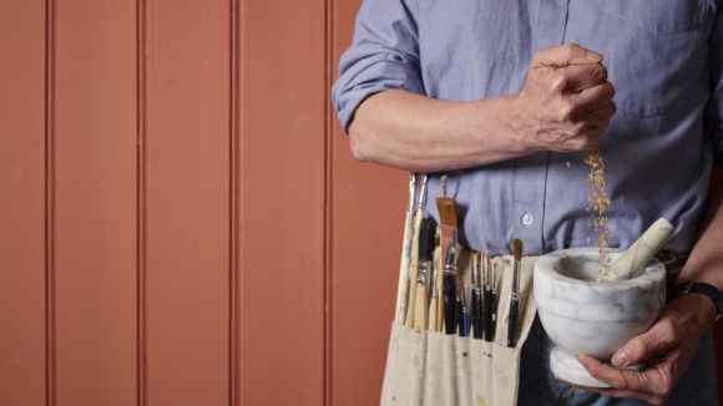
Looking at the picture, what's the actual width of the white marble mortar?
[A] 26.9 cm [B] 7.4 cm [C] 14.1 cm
C
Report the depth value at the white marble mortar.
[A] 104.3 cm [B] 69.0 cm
A
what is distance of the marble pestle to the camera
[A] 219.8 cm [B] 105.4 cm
B
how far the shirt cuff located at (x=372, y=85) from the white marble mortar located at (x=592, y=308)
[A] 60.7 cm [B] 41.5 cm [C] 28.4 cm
B
